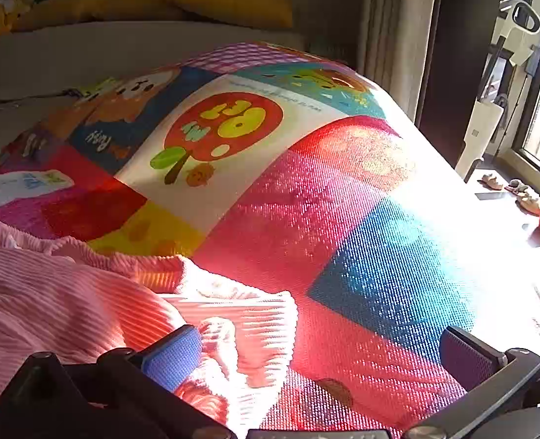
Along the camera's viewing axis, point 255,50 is 43.4 cm out.
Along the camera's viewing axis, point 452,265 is 17.8 cm out.
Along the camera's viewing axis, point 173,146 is 34.6 cm out.
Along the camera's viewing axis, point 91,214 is 30.8 cm out.
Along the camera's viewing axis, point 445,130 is 90.9 cm out.
